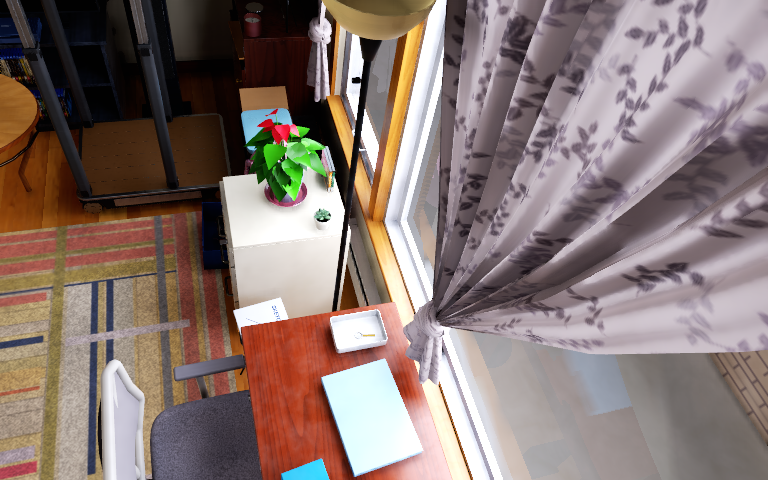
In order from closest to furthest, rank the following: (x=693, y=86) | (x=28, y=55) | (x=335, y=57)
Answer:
(x=693, y=86) < (x=28, y=55) < (x=335, y=57)

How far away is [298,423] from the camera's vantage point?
5.734 feet

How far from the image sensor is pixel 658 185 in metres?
0.734

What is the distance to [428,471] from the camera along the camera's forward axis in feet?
5.621

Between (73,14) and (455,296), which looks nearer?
(455,296)

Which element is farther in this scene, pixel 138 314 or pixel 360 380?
pixel 138 314

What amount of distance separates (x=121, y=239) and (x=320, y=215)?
1294 millimetres

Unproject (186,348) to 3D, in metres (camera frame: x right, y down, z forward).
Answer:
(-0.884, 0.486, 2.642)

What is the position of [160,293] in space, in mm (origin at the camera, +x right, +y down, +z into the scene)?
(-1058, 253, 2794)

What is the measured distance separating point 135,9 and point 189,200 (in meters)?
1.094

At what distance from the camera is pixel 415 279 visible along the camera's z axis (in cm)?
243.9

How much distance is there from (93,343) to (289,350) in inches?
47.66

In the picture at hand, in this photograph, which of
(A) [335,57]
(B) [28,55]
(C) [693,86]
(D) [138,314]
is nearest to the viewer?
(C) [693,86]

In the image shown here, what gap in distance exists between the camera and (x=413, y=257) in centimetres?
246.1

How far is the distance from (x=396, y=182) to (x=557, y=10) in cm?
152.7

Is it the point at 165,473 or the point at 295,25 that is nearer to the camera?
the point at 165,473

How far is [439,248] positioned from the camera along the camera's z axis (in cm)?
157.8

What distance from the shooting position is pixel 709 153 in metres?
0.667

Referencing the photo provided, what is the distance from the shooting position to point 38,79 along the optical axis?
2358 mm

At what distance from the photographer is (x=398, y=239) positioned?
255.7 centimetres

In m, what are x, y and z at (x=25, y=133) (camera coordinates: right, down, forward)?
(-1.592, -0.473, 2.622)

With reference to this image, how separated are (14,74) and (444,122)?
105.51 inches

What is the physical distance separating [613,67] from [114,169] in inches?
110.63
